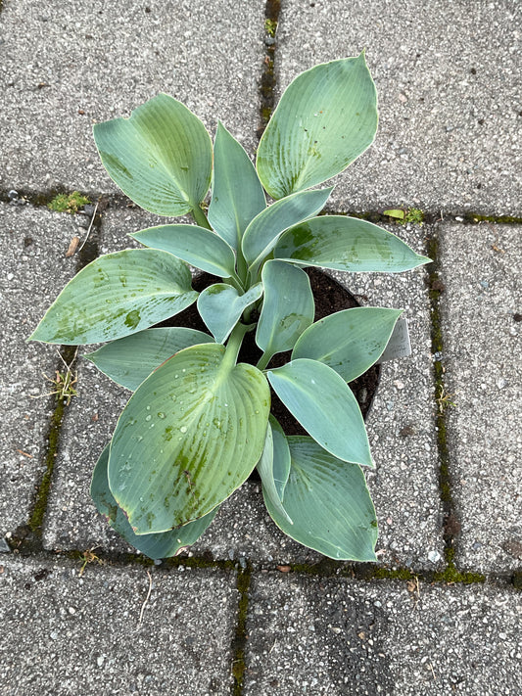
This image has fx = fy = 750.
> How wide should I open the fingers to get around the blue-green hosta leaf at pixel (188, 438) (cm)? Leave out the unit.
12.9
> Across, is the paving stone at pixel (247, 506) bigger than 30 centimeters?
Yes.
> how far the paving stone at pixel (247, 506) from the blue-green hosta leaf at pixel (188, 438)
Report lengths in cm. Leave out the unit.
23.5
> How do the blue-green hosta leaf at pixel (188, 438) and the paving stone at pixel (247, 506) compare, which is closer to the camera?
blue-green hosta leaf
